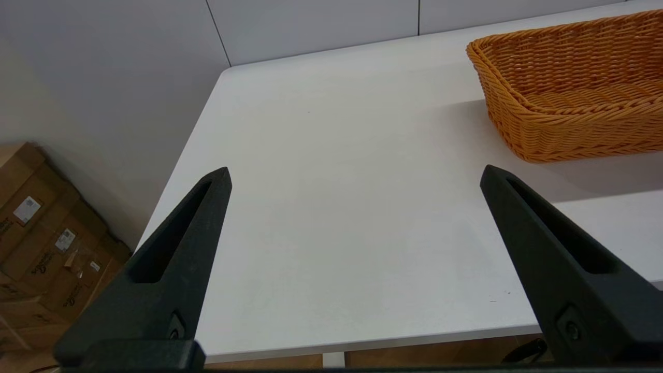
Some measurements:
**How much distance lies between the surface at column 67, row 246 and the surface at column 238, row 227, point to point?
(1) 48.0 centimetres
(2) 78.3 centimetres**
2

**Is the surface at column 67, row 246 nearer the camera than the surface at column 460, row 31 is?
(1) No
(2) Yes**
1

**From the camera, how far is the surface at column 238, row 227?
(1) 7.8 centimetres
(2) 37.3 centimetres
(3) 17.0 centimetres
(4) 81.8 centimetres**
2

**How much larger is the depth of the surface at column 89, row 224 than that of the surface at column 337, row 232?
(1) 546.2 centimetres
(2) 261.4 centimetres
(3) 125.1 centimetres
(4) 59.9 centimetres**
4

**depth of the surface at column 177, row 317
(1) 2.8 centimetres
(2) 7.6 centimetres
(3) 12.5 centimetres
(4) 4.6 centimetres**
2

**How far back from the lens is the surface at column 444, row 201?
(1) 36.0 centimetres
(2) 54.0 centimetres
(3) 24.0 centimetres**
1

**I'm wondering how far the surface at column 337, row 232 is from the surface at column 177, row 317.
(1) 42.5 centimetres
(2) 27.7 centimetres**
2

